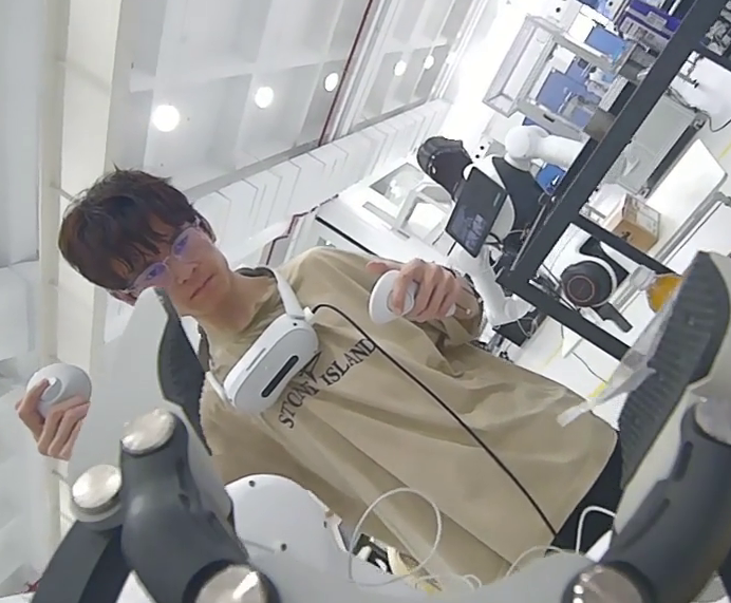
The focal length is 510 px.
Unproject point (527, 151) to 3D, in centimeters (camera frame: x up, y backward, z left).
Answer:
(39.9, -132.5, -44.1)

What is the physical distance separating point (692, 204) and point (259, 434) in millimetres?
1328

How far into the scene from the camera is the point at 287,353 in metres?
0.74

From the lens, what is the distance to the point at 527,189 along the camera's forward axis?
1297 mm

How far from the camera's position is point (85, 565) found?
8.2 cm

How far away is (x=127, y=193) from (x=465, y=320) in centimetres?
49.1

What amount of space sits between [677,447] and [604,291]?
1275 mm

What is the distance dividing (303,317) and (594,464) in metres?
0.43

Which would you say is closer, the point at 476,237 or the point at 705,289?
the point at 705,289

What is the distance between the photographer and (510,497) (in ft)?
2.10

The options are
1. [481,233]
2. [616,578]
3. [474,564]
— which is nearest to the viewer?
[616,578]

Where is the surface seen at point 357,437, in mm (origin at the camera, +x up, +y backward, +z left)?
(-178, -709, 7)

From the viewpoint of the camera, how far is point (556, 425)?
663mm

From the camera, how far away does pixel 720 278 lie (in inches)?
3.21

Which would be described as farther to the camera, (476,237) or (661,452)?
(476,237)

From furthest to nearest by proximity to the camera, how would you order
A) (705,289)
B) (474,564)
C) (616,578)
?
1. (474,564)
2. (705,289)
3. (616,578)

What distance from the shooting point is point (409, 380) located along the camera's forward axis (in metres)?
0.71

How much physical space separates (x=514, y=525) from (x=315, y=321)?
366 mm

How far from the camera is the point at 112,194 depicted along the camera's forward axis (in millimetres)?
726

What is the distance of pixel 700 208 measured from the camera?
4.340 feet

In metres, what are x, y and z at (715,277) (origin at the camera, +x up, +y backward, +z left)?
(0.003, -0.083, -0.063)

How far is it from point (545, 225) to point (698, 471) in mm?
546

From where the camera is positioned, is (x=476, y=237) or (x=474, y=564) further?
(x=476, y=237)
